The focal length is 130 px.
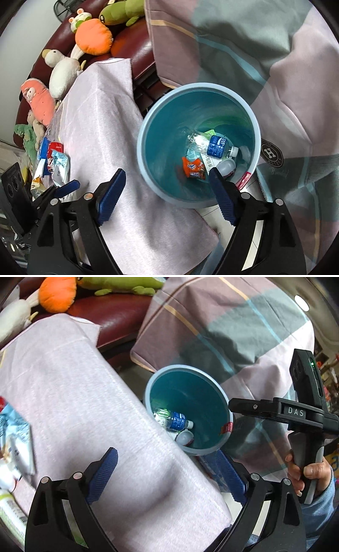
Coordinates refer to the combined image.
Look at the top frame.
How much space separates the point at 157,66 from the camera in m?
0.345

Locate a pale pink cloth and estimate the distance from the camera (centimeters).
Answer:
(101, 118), 25.9 centimeters

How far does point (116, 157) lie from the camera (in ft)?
0.720

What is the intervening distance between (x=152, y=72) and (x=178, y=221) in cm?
54.6

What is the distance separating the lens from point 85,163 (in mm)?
239

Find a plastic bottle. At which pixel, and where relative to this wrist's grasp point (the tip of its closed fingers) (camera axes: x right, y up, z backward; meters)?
(214, 146), offset (0.127, 0.009, -0.214)

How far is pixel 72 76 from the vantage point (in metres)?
0.535

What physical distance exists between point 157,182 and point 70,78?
0.725 meters

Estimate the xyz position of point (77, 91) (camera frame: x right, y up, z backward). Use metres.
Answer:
(-0.340, 0.171, -0.386)

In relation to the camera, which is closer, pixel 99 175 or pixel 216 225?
pixel 99 175

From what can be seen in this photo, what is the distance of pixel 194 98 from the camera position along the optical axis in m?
0.268

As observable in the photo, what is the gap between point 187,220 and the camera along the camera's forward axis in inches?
8.38

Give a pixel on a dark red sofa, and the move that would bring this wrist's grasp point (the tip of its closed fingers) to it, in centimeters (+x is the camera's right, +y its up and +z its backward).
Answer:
(135, 51), offset (-13.3, 39.1, -31.8)

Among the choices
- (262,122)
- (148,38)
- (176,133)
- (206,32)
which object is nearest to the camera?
(206,32)

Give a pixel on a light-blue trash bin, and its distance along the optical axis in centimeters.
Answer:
[144,135], 27.1 centimeters

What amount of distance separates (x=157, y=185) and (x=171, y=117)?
0.162 metres

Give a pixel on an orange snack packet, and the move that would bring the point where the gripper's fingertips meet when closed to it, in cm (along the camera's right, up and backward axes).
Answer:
(194, 168), offset (8.3, -6.5, -26.8)

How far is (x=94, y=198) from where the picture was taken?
69 millimetres

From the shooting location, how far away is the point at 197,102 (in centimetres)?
27.7

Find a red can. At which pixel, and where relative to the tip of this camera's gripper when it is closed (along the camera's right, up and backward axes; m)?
(56, 147), offset (-0.346, 0.003, -0.166)

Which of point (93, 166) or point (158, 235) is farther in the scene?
point (93, 166)

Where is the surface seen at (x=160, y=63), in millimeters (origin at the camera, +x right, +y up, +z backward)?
(-20, 206, -329)

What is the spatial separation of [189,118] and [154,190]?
206 millimetres
